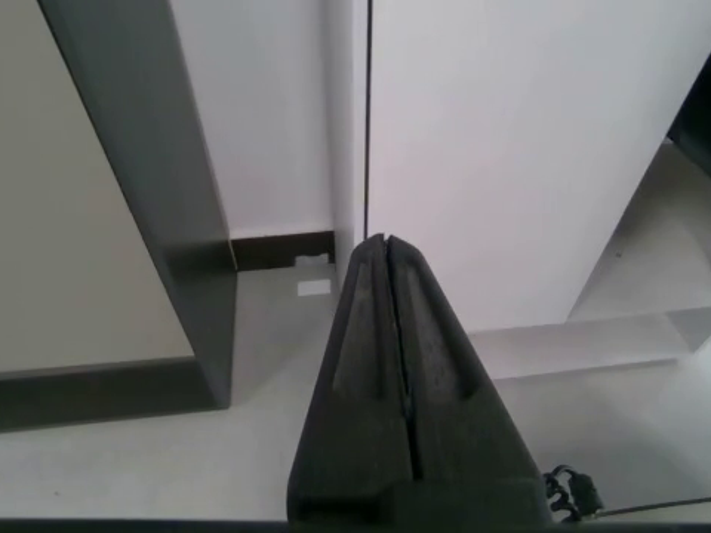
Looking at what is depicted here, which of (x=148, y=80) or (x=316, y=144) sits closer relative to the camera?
(x=148, y=80)

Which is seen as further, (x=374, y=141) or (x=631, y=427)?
(x=631, y=427)

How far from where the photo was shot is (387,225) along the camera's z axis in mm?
406

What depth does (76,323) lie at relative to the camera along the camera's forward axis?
1.463 feet

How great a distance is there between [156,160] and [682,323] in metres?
0.664

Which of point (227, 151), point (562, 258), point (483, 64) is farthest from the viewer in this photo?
point (227, 151)

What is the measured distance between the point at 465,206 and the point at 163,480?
45.1 centimetres

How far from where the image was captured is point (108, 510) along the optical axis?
524mm

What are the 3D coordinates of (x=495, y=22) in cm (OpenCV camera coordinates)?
(8.3, -14.4, 28.9)

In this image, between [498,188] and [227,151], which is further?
[227,151]

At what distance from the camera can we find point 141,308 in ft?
1.463

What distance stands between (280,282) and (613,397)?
0.482m

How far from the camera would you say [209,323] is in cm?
54.6

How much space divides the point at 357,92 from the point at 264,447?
42.9 centimetres

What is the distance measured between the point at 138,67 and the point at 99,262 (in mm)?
161

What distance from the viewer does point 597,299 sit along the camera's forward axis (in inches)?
21.86

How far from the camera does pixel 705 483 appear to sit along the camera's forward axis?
553 mm

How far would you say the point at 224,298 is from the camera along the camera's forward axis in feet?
2.064

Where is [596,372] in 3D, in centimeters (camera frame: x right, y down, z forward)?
(32.0, 14.1, 64.6)

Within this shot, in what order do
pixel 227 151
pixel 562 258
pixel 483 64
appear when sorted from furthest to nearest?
pixel 227 151 → pixel 562 258 → pixel 483 64

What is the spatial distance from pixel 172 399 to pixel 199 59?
15.62 inches

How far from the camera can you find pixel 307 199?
685mm

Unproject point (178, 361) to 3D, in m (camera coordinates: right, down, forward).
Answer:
(-0.190, 0.103, 0.514)
